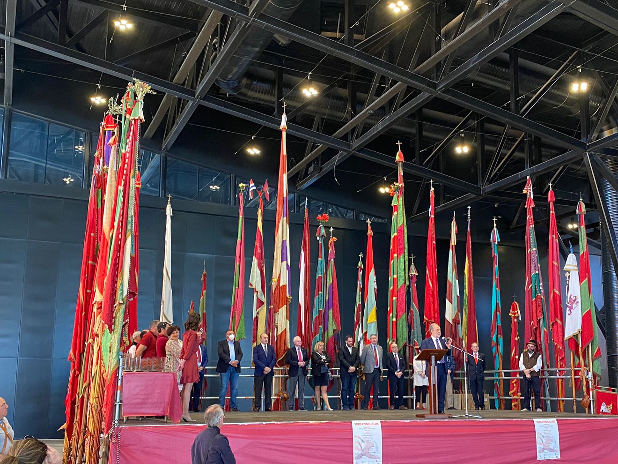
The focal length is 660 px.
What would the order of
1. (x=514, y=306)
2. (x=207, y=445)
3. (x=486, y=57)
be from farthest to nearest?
(x=514, y=306) > (x=486, y=57) > (x=207, y=445)

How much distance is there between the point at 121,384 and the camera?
310 inches

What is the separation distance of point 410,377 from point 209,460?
10.7 m

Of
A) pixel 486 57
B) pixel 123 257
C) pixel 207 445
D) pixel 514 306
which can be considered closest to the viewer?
pixel 207 445

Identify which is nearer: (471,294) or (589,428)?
(589,428)

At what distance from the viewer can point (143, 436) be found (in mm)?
7334

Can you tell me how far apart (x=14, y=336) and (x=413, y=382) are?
32.2 feet

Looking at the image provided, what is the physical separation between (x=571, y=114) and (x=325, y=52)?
659cm

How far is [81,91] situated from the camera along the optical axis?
60.9 ft

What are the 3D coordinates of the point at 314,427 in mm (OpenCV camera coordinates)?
(68, 2458, 8196)

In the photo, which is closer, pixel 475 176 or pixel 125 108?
pixel 125 108

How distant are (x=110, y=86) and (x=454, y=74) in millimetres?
9980

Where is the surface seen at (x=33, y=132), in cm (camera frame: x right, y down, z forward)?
(-713, -256, 1797)

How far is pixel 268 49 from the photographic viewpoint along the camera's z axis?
1537cm

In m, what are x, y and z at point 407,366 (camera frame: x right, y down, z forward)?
(2.22, 3.04, 14.71)

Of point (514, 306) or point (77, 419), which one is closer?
point (77, 419)

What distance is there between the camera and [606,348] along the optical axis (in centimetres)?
1706

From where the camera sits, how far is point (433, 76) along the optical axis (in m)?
13.6

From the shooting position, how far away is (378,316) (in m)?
20.1

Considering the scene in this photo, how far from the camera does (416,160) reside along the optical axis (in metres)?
17.2

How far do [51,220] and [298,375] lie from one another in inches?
325

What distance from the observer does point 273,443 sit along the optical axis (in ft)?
26.0

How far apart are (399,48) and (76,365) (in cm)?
901
